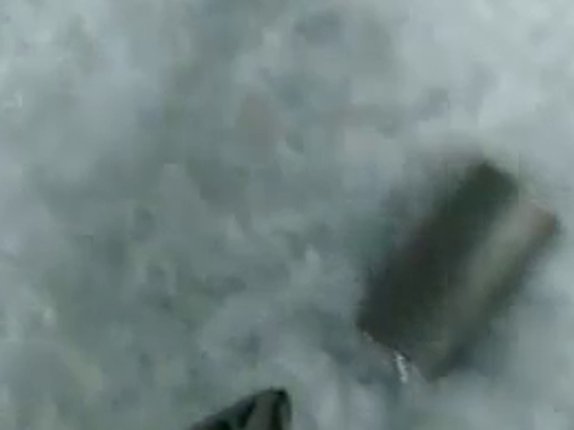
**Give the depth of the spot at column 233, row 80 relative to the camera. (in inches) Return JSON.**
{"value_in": 7.4}

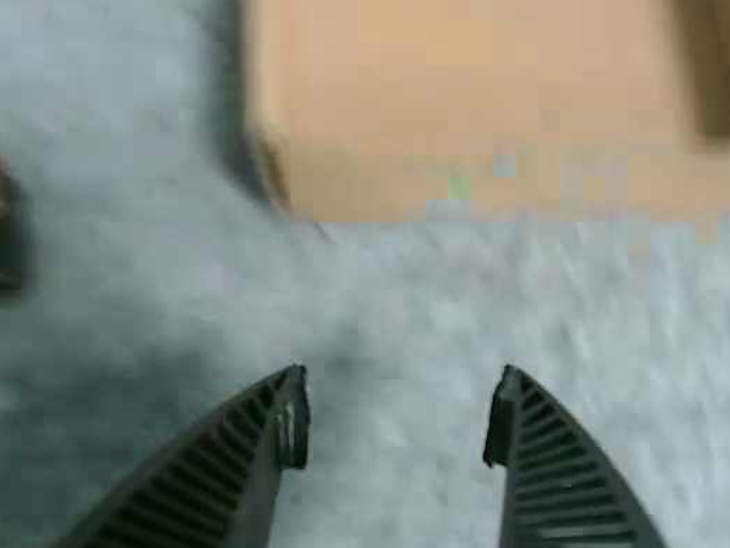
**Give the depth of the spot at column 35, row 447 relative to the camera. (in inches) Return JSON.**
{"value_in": 6.5}

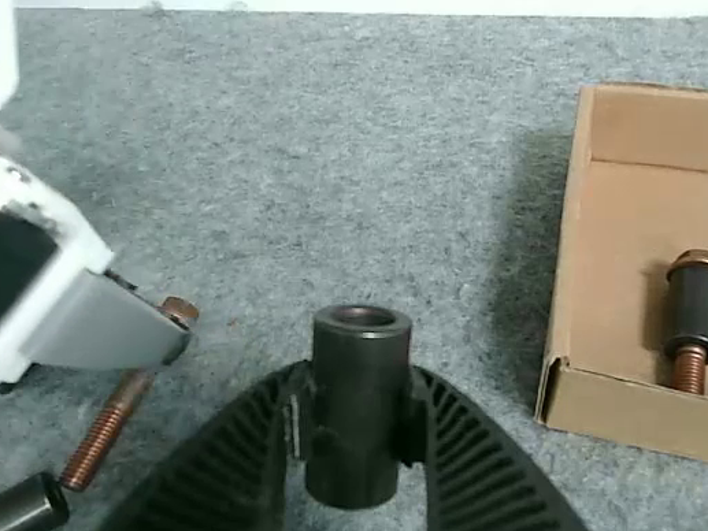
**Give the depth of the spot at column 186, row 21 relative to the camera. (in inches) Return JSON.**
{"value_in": 17.5}

